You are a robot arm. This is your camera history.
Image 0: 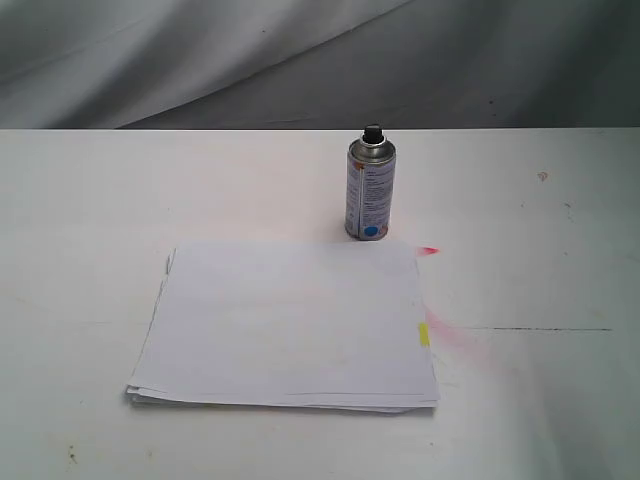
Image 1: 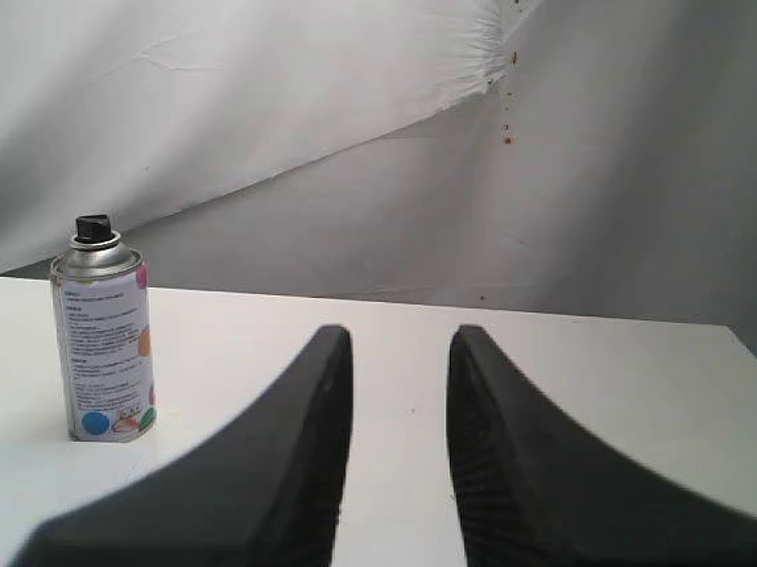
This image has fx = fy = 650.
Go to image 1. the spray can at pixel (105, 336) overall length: 0.163 meters.
